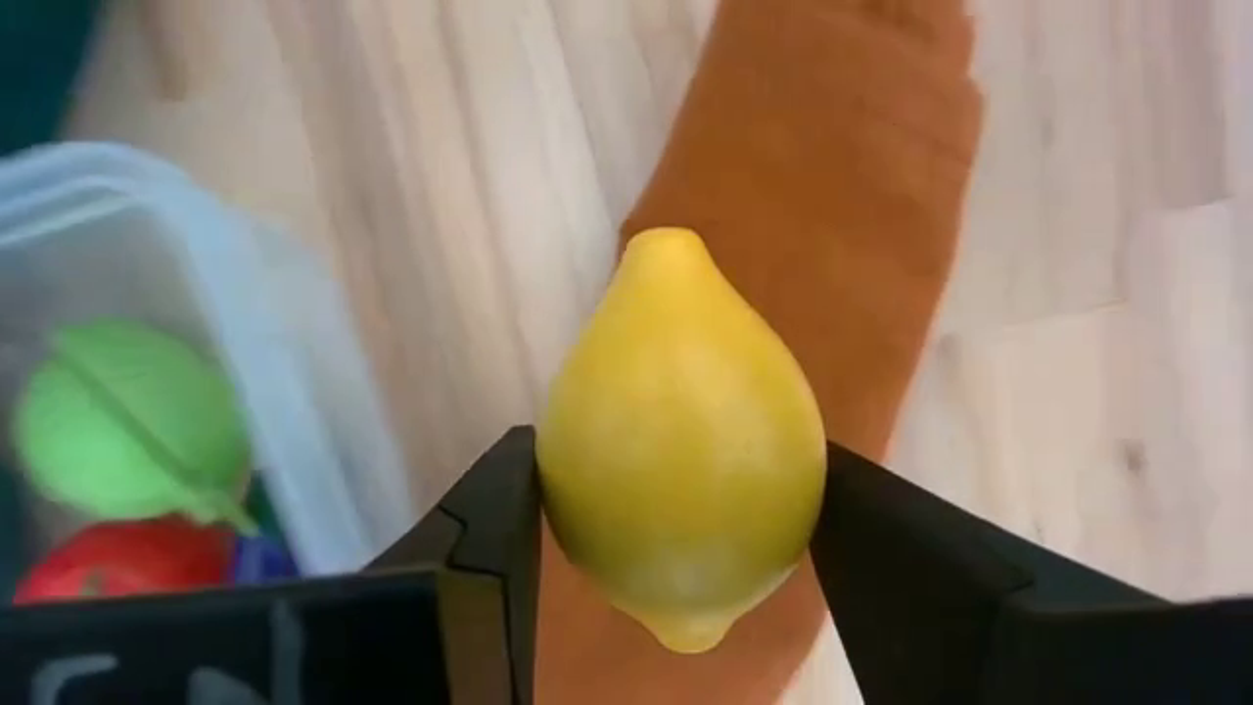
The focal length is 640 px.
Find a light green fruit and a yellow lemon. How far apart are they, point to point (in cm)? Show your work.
Light green fruit: at (128, 423), depth ≈ 16.2 cm
Yellow lemon: at (680, 451), depth ≈ 8.6 cm
Offset in the image plane ≈ 13.5 cm
Depth offset = 16.2 − 8.6 = 7.6 cm
Distance = √(offset in the image plane² + depth offset²) = √(13.5² + 7.6²) = 15.5 cm
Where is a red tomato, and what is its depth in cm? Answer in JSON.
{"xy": [163, 555], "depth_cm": 18.6}
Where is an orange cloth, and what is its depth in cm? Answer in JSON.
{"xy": [815, 165], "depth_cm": 14.1}
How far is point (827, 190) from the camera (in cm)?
14.5
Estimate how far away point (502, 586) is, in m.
0.061
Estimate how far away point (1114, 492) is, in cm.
17.5
